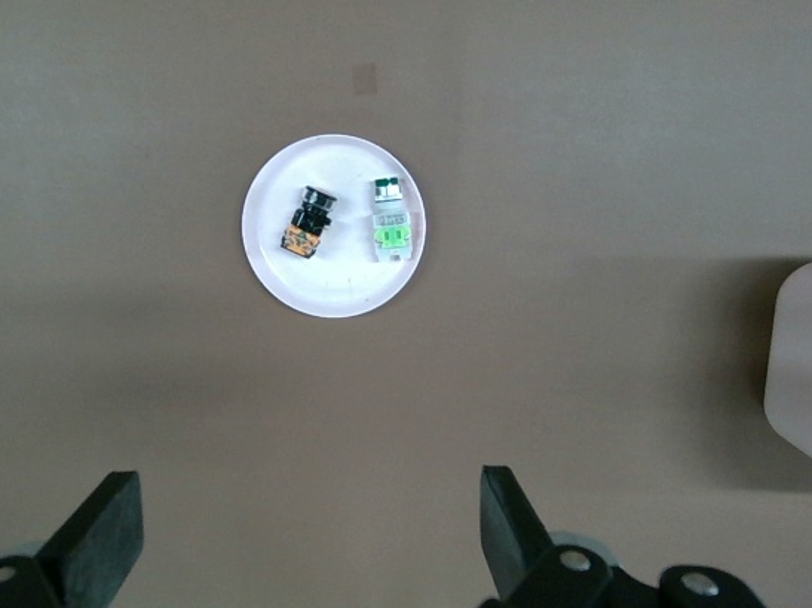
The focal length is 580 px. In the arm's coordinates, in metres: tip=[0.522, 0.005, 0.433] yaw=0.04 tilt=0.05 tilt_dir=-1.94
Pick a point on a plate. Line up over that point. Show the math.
Plate: at (334, 283)
Where the gripper would land: (349, 267)
Offset right in the image ~ -0.016 m
Offset up in the image ~ -0.017 m
Image right, in the arm's axes = (cos(yaw), sin(yaw)) = (cos(0.04), sin(0.04)) = (0.999, 0.040)
Image up, in the arm's axes = (-sin(yaw), cos(yaw)) = (-0.040, 0.999)
Move = offset right * image right + offset up * image up = -0.016 * (0.999, 0.040) + (-0.017) * (-0.040, 0.999) = (-0.015, -0.018) m
New position = tip + move = (0.522, 0.005) + (-0.015, -0.018) = (0.507, -0.013) m
Distance to move = sqrt((-0.015)**2 + (-0.018)**2) = 0.023 m
Lined up before the move (within 0.02 m)? 0.023 >= 0.02, so no
